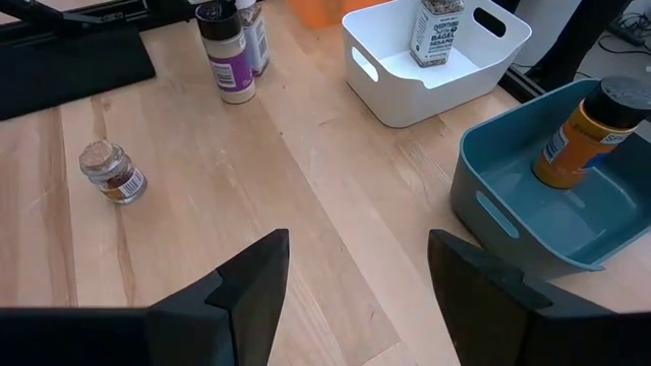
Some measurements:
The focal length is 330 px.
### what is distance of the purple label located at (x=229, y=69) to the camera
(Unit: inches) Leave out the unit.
15.4

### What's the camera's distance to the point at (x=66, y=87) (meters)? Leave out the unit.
0.423

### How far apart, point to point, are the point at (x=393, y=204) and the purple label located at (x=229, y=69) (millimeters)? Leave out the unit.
248

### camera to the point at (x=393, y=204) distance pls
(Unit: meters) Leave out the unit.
0.342

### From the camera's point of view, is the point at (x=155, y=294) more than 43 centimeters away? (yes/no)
no

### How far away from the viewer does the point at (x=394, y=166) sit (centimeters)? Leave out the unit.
37.0

